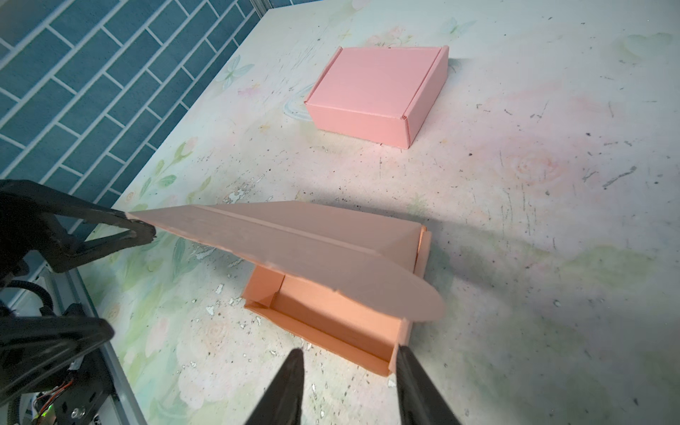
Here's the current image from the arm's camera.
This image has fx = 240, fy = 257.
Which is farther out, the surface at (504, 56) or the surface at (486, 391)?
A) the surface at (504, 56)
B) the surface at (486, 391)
A

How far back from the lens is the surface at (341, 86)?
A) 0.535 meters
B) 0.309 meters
B

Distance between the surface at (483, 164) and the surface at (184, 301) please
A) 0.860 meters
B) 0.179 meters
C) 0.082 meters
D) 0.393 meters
D

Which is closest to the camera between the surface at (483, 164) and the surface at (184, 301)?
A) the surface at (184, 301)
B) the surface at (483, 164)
B

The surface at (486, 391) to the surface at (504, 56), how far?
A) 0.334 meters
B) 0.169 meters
A

